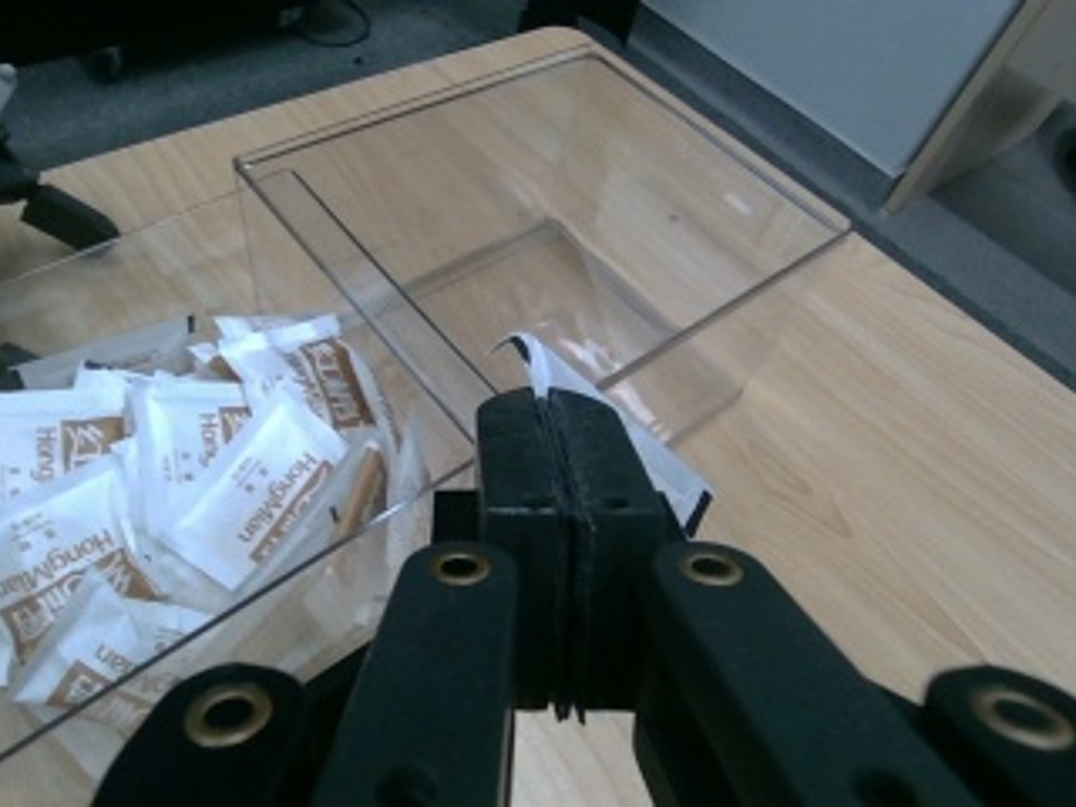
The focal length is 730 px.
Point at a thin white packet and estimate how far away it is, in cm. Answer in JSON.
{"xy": [237, 512], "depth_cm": 24.3}
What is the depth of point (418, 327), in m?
0.24
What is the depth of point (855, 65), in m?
1.40
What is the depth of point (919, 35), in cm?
128.9
